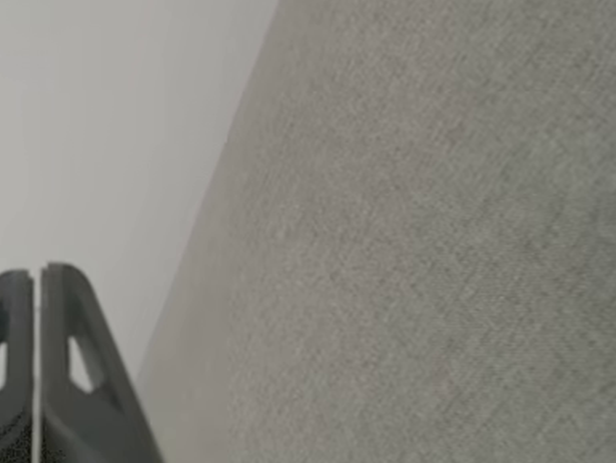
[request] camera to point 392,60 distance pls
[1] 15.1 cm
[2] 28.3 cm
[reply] 2
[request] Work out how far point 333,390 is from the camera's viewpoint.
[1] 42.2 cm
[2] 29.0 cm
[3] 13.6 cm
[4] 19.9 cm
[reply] 2
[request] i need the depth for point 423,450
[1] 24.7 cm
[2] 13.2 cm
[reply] 1
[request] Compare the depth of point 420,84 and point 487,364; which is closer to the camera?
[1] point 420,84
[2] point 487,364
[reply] 2
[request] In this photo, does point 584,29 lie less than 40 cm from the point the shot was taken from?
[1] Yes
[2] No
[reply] 1
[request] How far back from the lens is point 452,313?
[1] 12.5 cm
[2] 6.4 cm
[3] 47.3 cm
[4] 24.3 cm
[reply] 4
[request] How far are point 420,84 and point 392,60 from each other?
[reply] 1.9 cm
